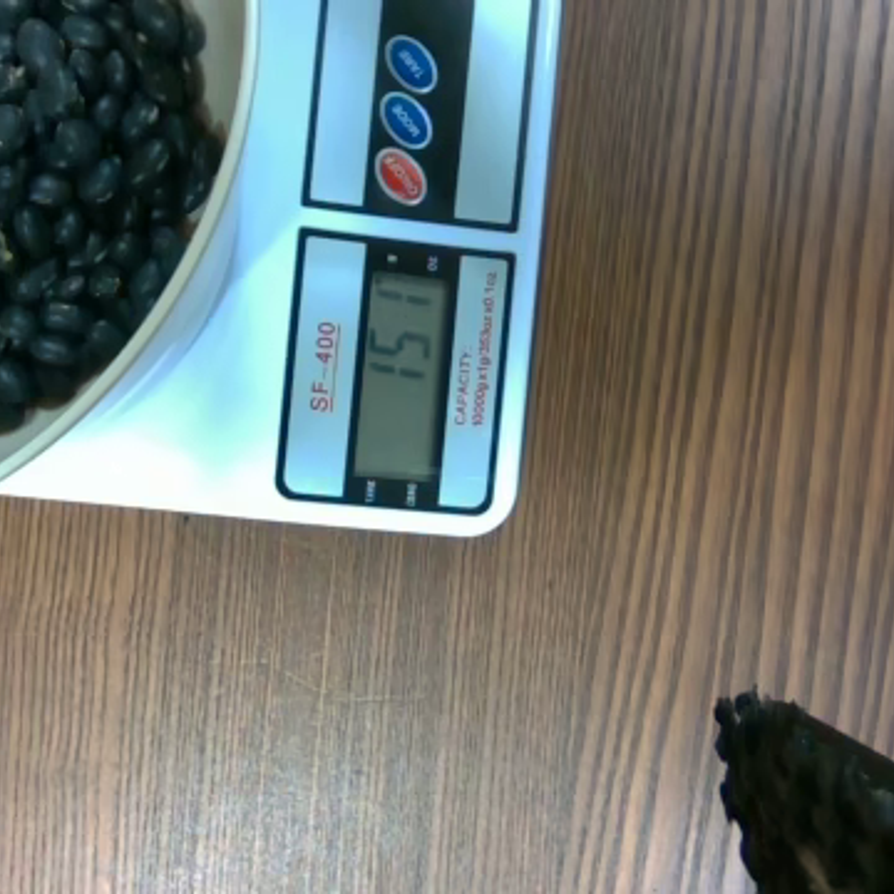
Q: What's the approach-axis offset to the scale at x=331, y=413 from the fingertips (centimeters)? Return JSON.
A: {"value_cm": 11.5}
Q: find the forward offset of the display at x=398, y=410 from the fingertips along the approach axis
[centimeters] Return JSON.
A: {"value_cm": 11.7}
